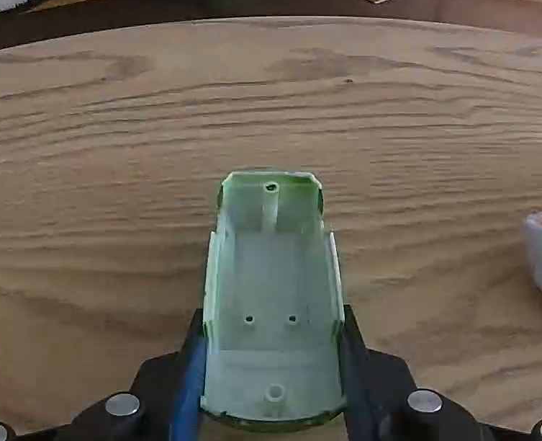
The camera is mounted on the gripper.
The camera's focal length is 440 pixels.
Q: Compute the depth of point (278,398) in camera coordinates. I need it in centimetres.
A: 9.5cm
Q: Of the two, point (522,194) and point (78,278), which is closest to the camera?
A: point (78,278)
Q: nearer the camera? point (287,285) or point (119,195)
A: point (287,285)
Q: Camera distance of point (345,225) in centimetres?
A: 16.2cm
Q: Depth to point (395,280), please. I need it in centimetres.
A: 14.9cm
